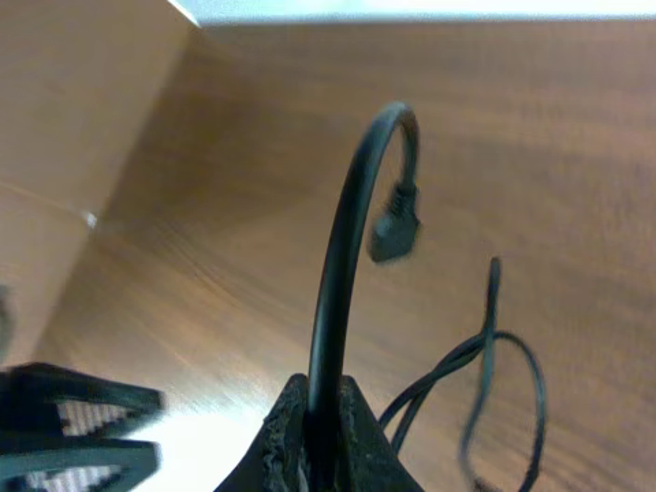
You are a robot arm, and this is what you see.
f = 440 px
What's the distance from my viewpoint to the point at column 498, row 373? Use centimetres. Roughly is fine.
39cm.
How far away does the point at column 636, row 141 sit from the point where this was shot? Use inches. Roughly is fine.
15in.
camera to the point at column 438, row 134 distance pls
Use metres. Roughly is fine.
0.49m.
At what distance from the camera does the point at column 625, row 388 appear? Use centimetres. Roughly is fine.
34cm.
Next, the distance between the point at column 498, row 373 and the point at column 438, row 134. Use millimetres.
257mm.
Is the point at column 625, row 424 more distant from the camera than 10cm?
Yes.
